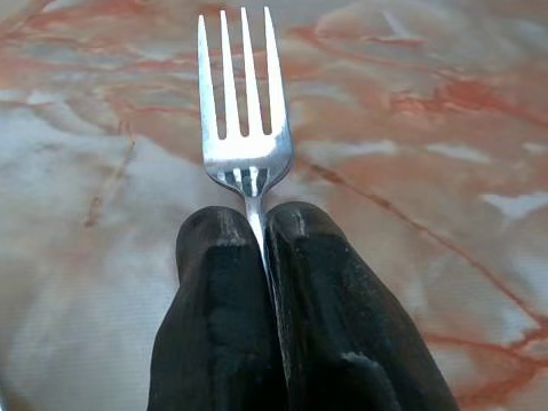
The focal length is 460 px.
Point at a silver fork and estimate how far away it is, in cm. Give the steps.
Location: (249, 163)
Opposite edges: (202, 150), (291, 140)
Size in the image = sqrt((291 - 202)**2 + (150 - 140)**2) = 90 px
Real size ~ 2.6 cm
Depth = focal length * real size / size in the image = 460 * 2.6 / 90 = 13.3 cm
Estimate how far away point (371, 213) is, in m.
0.153
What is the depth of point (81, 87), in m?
0.195
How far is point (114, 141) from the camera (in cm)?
17.2
